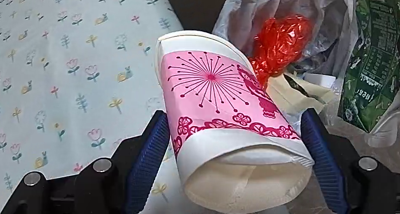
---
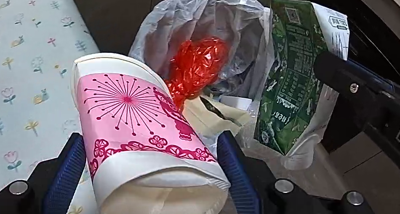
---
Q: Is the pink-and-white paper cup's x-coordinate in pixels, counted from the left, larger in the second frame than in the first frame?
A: no
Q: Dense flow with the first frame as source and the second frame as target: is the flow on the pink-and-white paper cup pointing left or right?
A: left
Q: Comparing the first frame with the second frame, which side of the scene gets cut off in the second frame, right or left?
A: left
